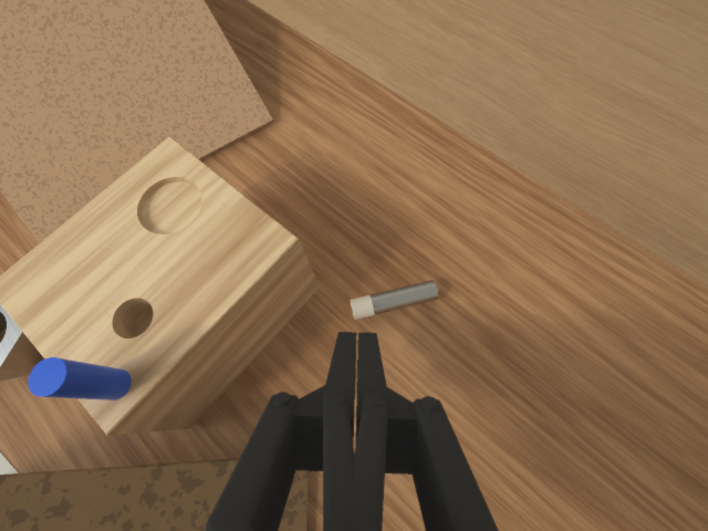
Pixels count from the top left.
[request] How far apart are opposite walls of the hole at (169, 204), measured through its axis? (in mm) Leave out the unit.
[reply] 27
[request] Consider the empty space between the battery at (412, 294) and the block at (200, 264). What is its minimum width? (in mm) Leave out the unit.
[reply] 19
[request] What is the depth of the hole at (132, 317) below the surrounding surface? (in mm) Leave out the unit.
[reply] 13
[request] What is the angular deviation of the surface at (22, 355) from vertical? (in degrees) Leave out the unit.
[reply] 0
